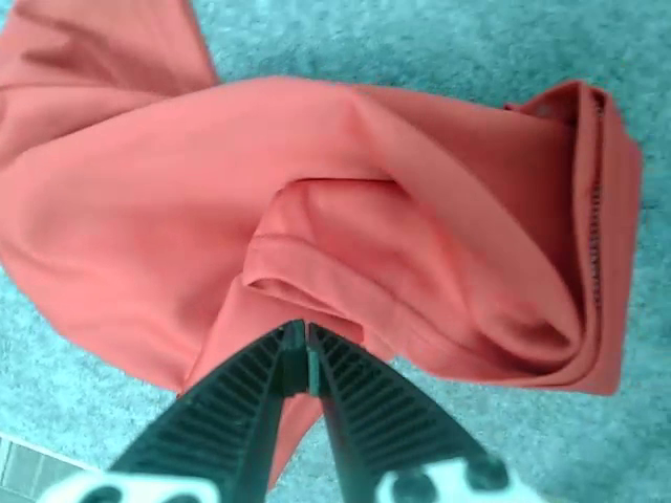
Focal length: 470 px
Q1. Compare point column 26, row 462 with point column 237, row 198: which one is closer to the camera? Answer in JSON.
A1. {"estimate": "point column 237, row 198"}

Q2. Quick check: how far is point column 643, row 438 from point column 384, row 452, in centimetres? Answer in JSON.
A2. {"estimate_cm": 22.2}

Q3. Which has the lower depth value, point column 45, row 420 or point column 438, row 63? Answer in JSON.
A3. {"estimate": "point column 438, row 63"}

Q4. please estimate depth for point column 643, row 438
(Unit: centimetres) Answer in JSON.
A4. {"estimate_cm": 23.9}

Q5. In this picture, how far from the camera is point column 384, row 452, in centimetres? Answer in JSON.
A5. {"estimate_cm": 8.4}

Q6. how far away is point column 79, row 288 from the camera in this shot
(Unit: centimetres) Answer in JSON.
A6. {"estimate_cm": 17.7}

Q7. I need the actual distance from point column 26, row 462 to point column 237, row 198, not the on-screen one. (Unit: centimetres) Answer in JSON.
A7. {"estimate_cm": 20.7}

